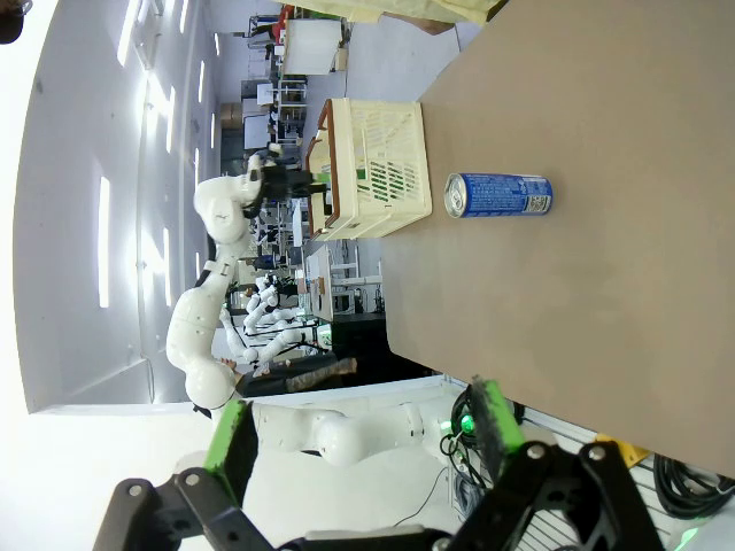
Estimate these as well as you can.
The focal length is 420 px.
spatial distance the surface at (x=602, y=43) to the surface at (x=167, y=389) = 456.7cm
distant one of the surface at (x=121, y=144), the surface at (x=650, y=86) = The surface at (x=121, y=144)
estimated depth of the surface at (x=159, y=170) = 410.6cm
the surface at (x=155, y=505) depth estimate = 9.3cm
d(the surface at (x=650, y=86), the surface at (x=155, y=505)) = 47.4cm
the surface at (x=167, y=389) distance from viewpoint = 397.4cm
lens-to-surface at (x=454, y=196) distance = 47.3cm
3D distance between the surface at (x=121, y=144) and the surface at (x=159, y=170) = 95.1cm
